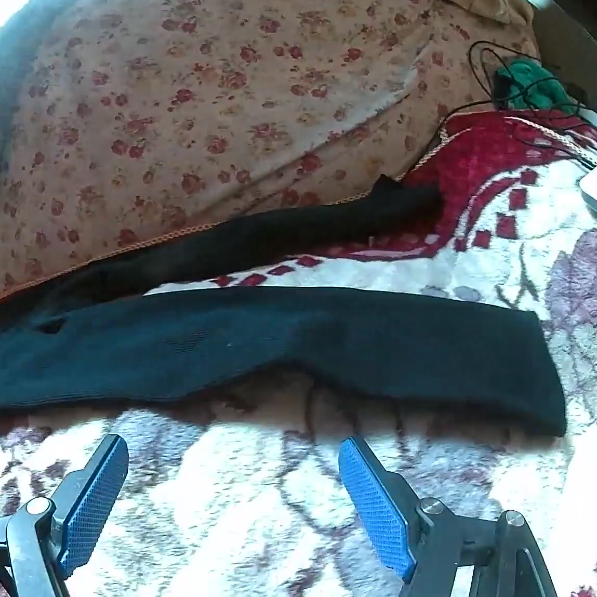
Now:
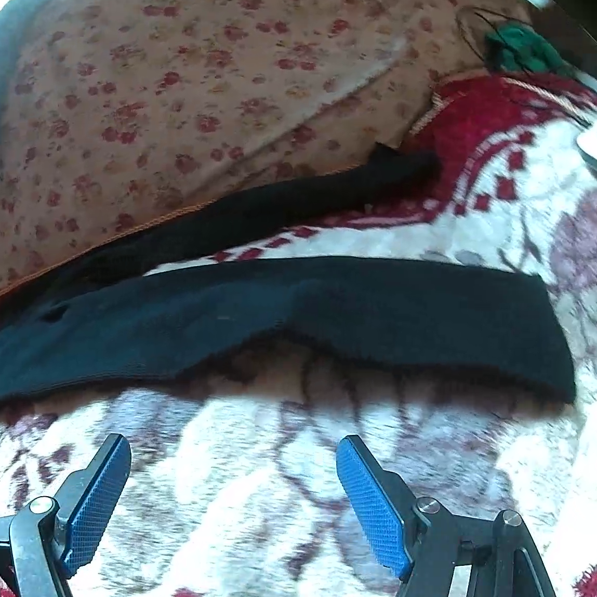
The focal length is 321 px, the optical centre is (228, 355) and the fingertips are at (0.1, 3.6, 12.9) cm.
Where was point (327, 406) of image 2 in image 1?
[330, 436]
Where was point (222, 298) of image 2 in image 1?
[226, 323]
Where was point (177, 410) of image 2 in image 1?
[179, 434]
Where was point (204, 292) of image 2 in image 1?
[208, 316]
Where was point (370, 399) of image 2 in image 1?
[372, 431]
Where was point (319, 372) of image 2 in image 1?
[322, 403]
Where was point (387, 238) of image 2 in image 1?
[388, 271]
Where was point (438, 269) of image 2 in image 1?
[438, 304]
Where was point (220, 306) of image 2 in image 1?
[224, 331]
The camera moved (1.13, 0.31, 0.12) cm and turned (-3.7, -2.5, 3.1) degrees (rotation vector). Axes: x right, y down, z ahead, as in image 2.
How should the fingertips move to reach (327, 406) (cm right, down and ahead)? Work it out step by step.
Match in image 1: (330, 436)
Lens distortion: too large to triangulate
Depth by eye ≈ 15.7 cm
Right of the camera ≈ 5.0 cm
Down from the camera ≈ 2.6 cm
Offset = (right, down, depth) - fingertips = (5.0, 2.6, 15.7) - (0.1, 3.6, 12.9) = (4.9, -1.0, 2.8) cm
Would closing now pinch that exact spot? no
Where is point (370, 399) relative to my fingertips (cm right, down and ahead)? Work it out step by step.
Match in image 1: (372, 431)
Lens distortion: too large to triangulate
Depth by eye ≈ 15.0 cm
Right of the camera ≈ 7.2 cm
Down from the camera ≈ 2.2 cm
Offset = (right, down, depth) - fingertips = (7.2, 2.2, 15.0) - (0.1, 3.6, 12.9) = (7.1, -1.4, 2.1) cm
Would closing now pinch that exact spot? no
